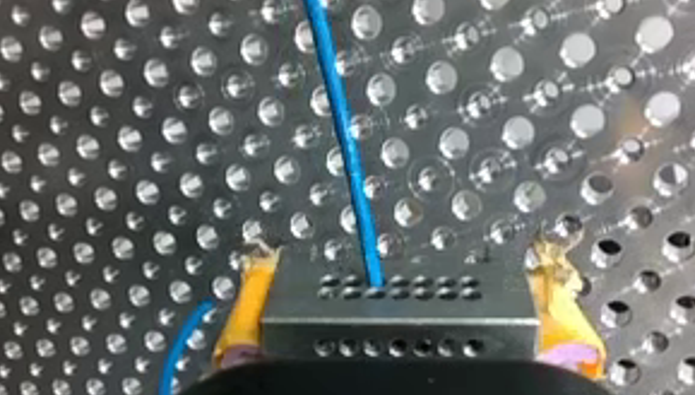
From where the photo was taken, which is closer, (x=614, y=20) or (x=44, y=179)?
(x=614, y=20)

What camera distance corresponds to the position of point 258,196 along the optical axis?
0.848 feet

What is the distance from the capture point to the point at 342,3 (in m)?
0.227

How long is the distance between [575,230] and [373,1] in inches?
3.62

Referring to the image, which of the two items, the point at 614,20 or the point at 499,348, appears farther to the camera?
the point at 614,20

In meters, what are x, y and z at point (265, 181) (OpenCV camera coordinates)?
(-0.028, -0.005, 0.256)

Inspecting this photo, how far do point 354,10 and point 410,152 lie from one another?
0.046 m

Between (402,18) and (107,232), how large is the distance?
0.485ft

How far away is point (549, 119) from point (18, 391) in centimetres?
27.0

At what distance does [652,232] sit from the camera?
0.205 metres

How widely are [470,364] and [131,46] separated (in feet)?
0.705

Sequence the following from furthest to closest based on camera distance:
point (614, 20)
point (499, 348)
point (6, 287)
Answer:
1. point (6, 287)
2. point (614, 20)
3. point (499, 348)

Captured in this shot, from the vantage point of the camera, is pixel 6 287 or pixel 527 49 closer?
pixel 527 49

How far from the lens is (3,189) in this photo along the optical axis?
0.312 metres

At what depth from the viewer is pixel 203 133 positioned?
0.261m

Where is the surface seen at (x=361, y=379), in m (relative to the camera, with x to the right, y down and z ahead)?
(0.002, 0.022, 0.085)

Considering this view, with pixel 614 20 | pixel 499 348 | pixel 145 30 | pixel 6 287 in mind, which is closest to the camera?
pixel 499 348

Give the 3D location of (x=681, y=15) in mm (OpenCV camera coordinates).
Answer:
(87, -47, 188)

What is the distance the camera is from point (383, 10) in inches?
8.76

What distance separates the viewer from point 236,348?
0.107 metres

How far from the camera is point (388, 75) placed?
0.744ft

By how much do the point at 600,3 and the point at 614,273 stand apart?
0.254 ft

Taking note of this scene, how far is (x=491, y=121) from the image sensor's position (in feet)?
0.710
